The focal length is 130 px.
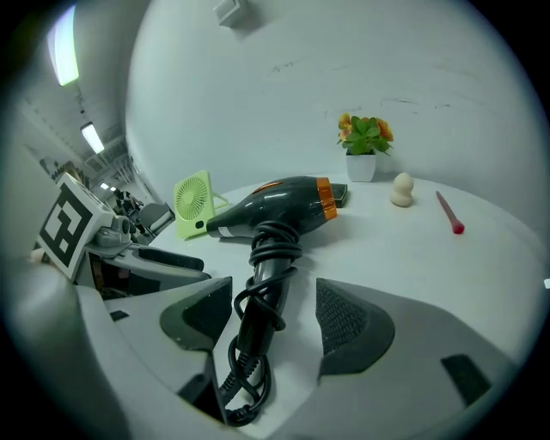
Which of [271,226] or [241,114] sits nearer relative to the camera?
[271,226]

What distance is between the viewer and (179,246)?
0.997 ft

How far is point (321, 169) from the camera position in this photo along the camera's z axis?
1.129ft

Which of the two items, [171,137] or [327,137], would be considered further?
[171,137]

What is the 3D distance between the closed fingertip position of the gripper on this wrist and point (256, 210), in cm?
8.7

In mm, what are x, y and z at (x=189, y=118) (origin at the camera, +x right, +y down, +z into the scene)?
(-398, -466, 446)

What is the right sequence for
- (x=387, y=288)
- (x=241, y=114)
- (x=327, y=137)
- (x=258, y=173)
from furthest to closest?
(x=258, y=173) → (x=241, y=114) → (x=327, y=137) → (x=387, y=288)

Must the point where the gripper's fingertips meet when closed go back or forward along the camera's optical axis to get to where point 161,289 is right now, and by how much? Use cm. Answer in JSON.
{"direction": "back", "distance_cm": 2.4}

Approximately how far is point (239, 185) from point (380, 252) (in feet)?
1.824

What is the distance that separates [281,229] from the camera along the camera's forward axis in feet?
0.416

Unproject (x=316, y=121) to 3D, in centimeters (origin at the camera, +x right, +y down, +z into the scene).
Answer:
(10.1, -23.9, 26.8)

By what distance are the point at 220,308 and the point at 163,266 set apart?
74mm

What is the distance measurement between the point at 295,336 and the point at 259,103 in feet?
1.600

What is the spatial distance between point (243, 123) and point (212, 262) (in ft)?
1.367

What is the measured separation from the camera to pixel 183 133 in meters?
0.534

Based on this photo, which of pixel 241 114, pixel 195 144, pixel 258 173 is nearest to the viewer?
pixel 241 114

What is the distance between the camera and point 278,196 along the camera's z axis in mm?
151

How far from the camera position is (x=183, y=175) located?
804mm

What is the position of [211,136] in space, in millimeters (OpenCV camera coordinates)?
(-268, -347, 460)

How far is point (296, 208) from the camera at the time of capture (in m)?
0.145

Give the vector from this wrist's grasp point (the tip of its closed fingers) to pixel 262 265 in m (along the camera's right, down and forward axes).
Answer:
(-0.005, -0.011, 0.007)

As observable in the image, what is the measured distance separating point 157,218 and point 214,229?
210.1 centimetres

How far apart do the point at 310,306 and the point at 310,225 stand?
9.2 cm

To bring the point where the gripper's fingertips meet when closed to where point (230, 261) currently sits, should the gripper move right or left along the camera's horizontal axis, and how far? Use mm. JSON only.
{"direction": "left", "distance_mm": 69}

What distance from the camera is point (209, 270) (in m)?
0.208

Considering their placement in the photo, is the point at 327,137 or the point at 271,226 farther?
the point at 327,137

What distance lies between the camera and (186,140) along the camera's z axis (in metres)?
0.553
